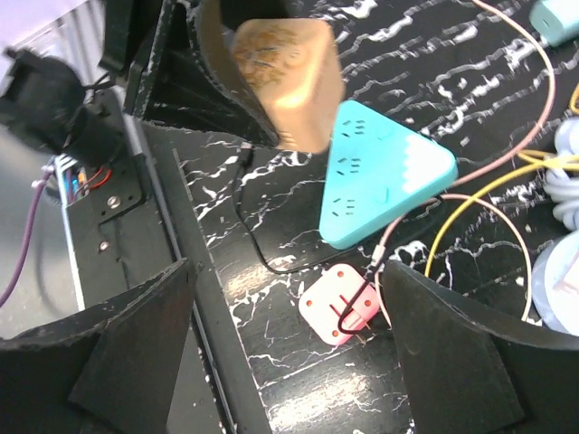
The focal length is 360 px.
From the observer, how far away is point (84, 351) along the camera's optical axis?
0.071 m

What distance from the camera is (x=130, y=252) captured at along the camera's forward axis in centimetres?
41.3

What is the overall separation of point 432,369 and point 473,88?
0.359m

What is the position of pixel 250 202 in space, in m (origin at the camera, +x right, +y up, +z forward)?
(-0.048, 0.021, 0.396)

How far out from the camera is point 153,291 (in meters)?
0.106

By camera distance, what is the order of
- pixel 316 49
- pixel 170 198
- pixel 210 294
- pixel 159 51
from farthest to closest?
1. pixel 170 198
2. pixel 210 294
3. pixel 316 49
4. pixel 159 51

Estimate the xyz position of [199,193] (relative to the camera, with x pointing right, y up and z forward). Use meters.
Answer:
(-0.110, 0.032, 0.417)

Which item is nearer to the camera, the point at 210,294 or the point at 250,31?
the point at 250,31

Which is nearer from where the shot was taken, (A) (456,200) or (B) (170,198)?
(A) (456,200)

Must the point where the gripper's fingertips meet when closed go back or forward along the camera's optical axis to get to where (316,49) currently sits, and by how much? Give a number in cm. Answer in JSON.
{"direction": "forward", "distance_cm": 3.5}

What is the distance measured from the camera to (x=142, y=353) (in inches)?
3.82

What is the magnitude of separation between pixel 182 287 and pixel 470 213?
0.291m

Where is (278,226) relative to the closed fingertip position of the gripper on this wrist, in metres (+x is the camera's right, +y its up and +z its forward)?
(-0.014, 0.013, 0.229)

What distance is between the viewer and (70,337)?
0.232 ft

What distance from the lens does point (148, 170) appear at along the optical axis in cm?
44.6

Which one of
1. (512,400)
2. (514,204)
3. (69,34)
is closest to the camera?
(512,400)

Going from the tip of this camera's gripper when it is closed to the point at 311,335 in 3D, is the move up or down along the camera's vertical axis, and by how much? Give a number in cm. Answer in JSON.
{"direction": "down", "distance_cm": 9.0}

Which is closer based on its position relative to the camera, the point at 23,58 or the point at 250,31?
the point at 250,31

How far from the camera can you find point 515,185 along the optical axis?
0.329 m

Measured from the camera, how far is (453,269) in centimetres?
32.1

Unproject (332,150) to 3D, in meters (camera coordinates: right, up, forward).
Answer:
(0.039, 0.070, 0.355)

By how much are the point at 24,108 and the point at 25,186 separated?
20.8cm

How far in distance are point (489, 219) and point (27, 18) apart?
29.21 inches

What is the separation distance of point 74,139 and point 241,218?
20.9cm

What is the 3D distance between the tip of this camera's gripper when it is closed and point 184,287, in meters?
0.043

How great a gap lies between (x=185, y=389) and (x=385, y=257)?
0.237m

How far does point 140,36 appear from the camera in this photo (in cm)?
15.4
